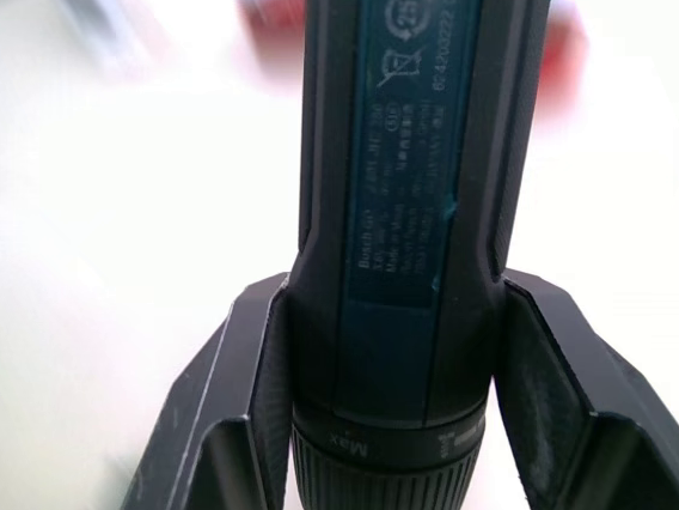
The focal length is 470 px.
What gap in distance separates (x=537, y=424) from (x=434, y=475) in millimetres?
22

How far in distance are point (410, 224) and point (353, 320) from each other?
0.68 inches

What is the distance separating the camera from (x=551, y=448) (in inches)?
2.48

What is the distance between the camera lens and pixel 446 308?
0.226 ft

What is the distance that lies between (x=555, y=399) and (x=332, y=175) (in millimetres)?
43

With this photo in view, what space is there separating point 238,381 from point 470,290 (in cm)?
3.5

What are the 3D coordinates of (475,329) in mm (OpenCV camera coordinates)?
(21, 11, 72)

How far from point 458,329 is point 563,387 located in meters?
0.017

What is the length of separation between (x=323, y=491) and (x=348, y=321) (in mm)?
38

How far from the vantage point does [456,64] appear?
0.195 feet

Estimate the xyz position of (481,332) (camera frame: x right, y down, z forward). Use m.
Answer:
(0.022, 0.012, 0.072)

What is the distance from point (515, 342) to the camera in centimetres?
7.5

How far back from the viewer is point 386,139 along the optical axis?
6.3 cm

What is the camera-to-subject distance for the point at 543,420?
0.065 m

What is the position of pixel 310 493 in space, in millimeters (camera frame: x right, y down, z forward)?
(-6, 47, 92)

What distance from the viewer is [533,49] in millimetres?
62

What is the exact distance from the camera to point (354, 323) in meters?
0.071

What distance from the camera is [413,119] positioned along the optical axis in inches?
2.42
